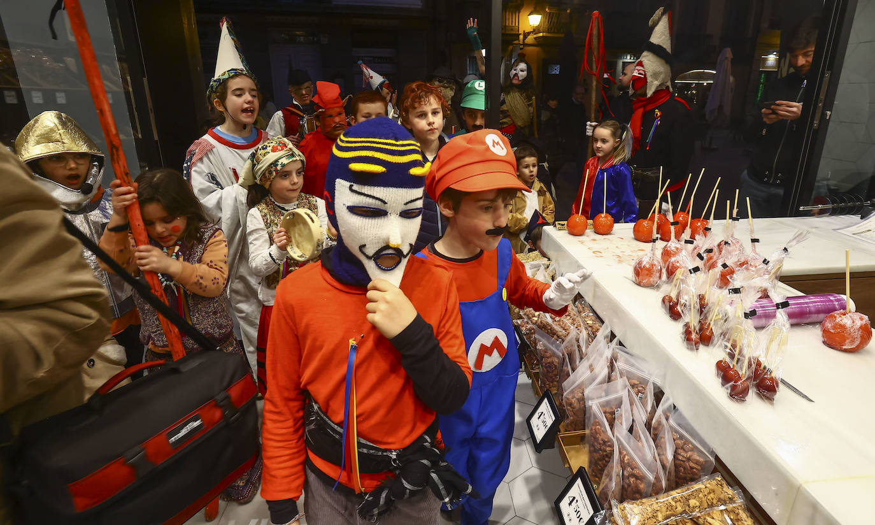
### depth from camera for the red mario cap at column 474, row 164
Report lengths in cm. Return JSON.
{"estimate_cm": 109.2}

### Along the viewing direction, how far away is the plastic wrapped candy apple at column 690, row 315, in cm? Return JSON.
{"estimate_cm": 115.6}

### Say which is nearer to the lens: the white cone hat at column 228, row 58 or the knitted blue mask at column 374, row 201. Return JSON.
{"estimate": "knitted blue mask"}

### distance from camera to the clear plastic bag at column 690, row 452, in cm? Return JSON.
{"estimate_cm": 102.9}

